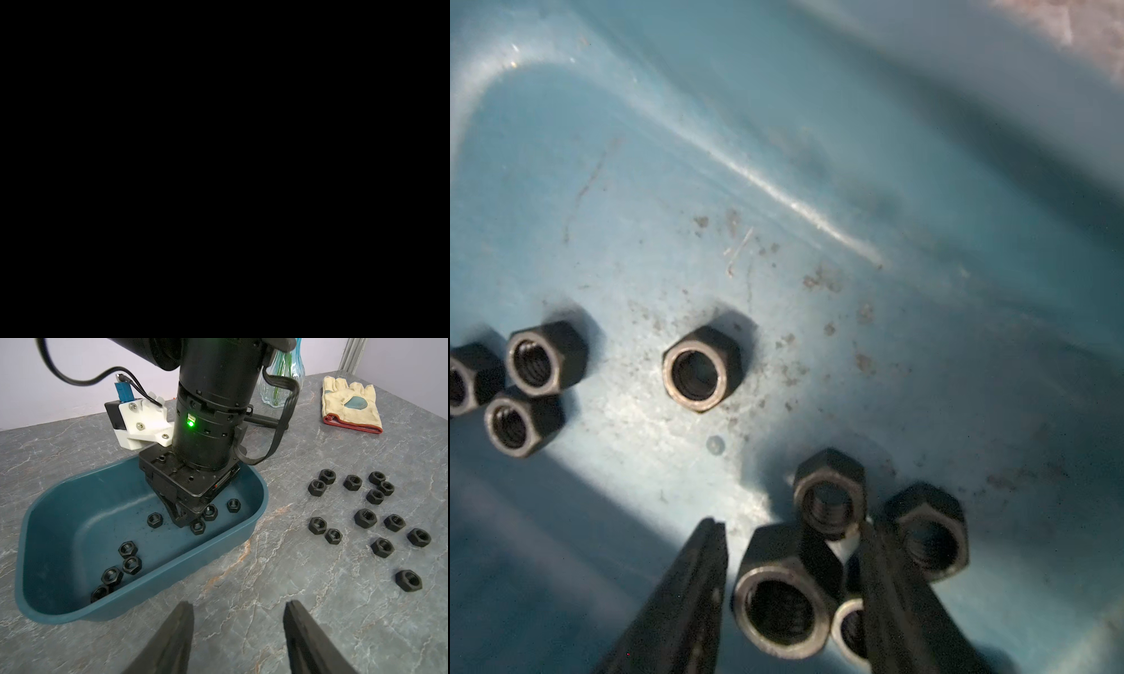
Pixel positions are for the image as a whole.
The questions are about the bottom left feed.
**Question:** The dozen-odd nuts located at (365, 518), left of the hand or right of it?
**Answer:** right

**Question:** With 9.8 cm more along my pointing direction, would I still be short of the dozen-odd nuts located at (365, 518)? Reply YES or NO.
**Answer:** YES.

